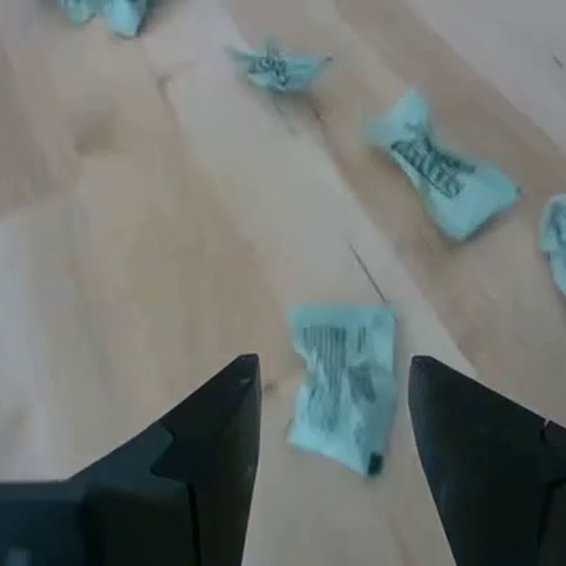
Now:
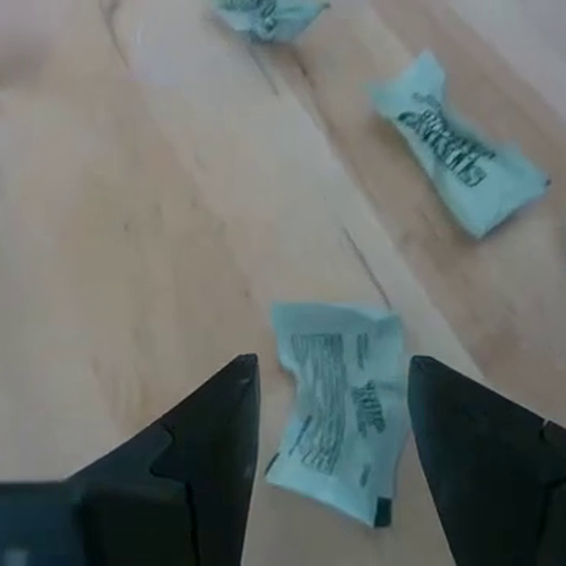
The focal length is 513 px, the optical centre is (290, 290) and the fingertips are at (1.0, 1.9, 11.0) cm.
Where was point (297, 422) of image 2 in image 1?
[306, 394]
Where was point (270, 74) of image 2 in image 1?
[288, 119]
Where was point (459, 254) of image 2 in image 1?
[446, 256]
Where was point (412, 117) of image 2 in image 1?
[402, 144]
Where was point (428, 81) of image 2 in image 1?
[415, 112]
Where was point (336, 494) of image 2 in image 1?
[336, 449]
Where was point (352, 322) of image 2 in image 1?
[353, 317]
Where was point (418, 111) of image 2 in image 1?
[407, 138]
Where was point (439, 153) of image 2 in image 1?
[424, 173]
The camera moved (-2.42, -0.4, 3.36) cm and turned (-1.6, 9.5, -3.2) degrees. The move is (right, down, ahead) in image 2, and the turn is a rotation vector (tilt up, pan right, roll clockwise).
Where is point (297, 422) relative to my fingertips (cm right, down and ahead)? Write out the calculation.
Match in image 1: (306, 394)
Lens distortion: small
Without the rotation = (306, 394) rotated by (1.6, -9.5, 3.2) degrees = (215, 378)
Shift in x = 215 − 297 = -82 px
Pixels from centre = 215 − 290 = -75 px
Depth = (focal length × move right − pixels from centre × move ahead) / shift = (513 × (-2.42) − (-75) × 3.36) / (-82) = (-1241.46 − (-252)) / (-82) = -989.46 / (-82) = 12.1 cm
Right of the camera = (x − centre x) × depth / focal length = (297 − 290) × 12.1 / 513 = 0.2 cm
Down from the camera = (y − centre y) × depth / focal length = (422 − 290) × 12.1 / 513 = 3.1 cm
Offset = (right, down, depth) − fingertips = (0.2, 3.1, 12.1) − (1.0, 1.9, 11.0) = (-0.8, 1.2, 1.1) cm
Between the fingers? maybe
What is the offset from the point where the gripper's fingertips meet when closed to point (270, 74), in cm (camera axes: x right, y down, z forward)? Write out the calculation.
Match in image 1: (288, 119)
Lens distortion: small
Without the rotation = (288, 119) rotated by (1.6, -9.5, 3.2) degrees = (212, 98)
Shift in x = 212 − 270 = -58 px
Pixels from centre = 212 − 290 = -78 px
Depth = (focal length × move right − pixels from centre × move ahead) / shift = (513 × (-2.42) − (-78) × 3.36) / (-58) = (-1241.46 − (-262.08)) / (-58) = -979.38 / (-58) = 16.9 cm
Right of the camera = (x − centre x) × depth / focal length = (270 − 290) × 16.9 / 513 = -0.7 cm
Down from the camera = (y − centre y) × depth / focal length = (74 − 290) × 16.9 / 513 = -7.1 cm
Offset = (right, down, depth) − fingertips = (-0.7, -7.1, 16.9) − (1.0, 1.9, 11.0) = (-1.7, -9.0, 5.9) cm
Between the fingers? no
